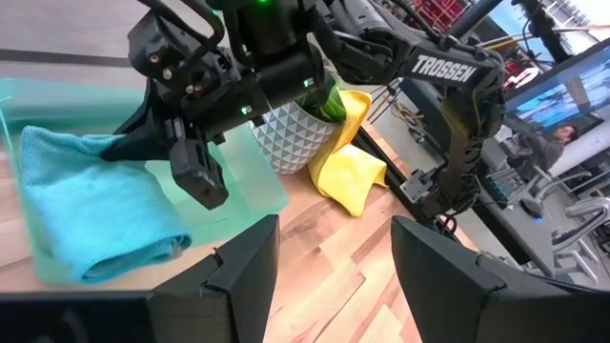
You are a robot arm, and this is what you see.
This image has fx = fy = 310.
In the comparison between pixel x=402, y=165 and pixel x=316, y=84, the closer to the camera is pixel x=316, y=84.
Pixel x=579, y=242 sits 2.678 m from the camera.
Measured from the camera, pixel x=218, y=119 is 0.257 m away.
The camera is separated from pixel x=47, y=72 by 1.390 m.
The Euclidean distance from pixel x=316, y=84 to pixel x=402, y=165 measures 0.604 m.
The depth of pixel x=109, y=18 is 1.863 m.
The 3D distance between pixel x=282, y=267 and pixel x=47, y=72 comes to 1.628 m.
